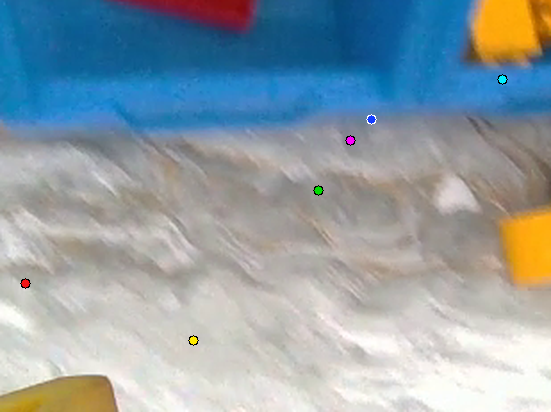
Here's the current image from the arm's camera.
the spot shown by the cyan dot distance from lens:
0.28 meters.
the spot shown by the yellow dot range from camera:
0.30 meters.
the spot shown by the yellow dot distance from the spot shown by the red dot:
0.07 meters.
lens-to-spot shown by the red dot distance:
0.30 meters.
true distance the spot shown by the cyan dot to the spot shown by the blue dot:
0.07 meters.
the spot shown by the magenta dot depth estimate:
0.32 meters.
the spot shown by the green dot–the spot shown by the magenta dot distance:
0.03 meters.
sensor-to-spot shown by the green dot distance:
0.32 meters.
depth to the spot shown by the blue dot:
0.33 meters.
